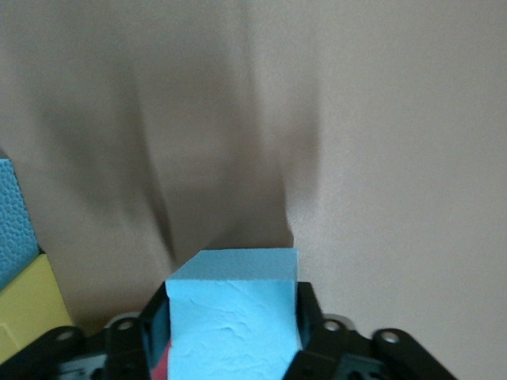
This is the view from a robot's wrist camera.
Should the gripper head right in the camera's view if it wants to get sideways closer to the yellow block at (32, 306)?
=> No.
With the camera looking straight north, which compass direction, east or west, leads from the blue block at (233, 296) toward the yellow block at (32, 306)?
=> West.
